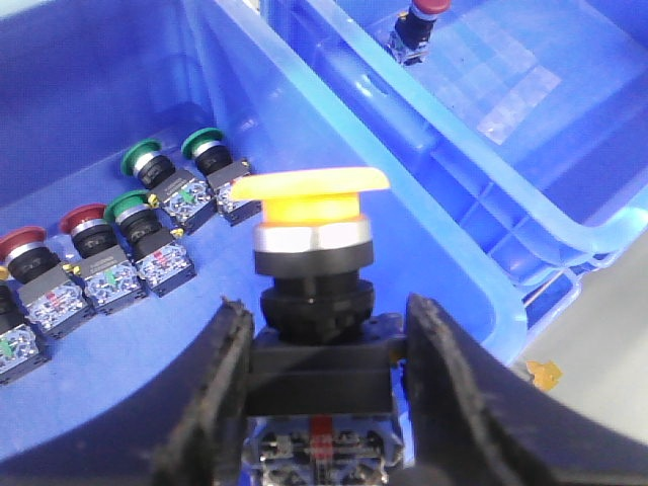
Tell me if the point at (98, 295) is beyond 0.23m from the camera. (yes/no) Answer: yes
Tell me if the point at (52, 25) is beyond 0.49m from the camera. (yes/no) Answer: no
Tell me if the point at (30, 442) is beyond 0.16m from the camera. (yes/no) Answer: yes
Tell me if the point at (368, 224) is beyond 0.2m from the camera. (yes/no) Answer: no
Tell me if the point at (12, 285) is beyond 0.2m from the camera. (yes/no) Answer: yes
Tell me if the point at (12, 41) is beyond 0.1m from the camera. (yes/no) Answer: yes
